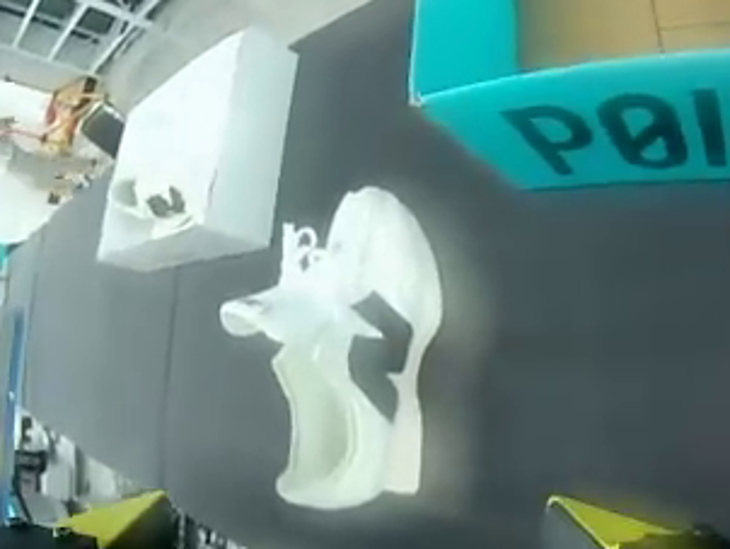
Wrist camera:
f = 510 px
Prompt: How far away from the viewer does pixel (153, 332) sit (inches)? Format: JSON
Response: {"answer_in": 32.2}

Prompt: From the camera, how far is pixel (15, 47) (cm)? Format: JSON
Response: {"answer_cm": 359.8}

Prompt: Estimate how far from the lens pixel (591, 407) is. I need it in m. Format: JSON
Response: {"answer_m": 0.345}

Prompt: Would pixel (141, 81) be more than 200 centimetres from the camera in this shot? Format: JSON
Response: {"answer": true}

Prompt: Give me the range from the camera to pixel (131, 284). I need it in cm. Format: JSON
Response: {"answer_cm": 92.2}

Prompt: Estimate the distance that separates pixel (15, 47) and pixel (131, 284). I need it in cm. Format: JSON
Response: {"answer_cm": 444.1}

